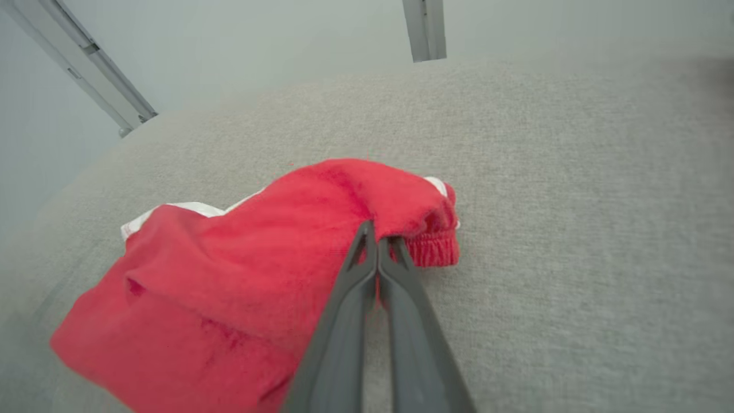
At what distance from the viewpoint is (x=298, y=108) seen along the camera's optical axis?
0.331m

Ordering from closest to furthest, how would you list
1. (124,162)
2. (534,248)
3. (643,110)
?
(534,248) → (643,110) → (124,162)

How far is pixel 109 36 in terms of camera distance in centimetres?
83.4

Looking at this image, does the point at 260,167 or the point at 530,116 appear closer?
the point at 530,116

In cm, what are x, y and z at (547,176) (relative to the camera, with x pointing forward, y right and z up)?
(16.7, 10.9, 1.7)

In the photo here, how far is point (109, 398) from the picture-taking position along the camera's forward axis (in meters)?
0.166

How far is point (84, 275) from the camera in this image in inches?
9.69

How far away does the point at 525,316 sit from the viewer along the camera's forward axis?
125 mm

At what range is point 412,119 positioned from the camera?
0.244m

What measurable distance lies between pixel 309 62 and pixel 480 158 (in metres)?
0.652

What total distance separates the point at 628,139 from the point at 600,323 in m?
0.123

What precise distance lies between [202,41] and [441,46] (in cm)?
63.8

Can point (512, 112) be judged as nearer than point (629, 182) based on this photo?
No

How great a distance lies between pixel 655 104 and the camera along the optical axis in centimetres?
18.2

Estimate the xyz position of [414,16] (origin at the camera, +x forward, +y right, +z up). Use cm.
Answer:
(56.0, 9.9, 38.0)

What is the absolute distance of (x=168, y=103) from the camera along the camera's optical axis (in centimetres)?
98.7

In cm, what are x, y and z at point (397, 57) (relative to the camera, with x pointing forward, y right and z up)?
(63.3, 7.2, 33.3)

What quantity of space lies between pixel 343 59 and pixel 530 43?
0.398 meters

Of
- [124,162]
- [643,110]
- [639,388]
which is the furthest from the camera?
[124,162]

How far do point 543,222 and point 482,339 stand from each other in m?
0.071

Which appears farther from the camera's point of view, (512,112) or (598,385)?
(512,112)

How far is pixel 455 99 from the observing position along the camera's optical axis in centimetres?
24.8

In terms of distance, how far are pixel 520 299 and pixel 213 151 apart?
323 mm
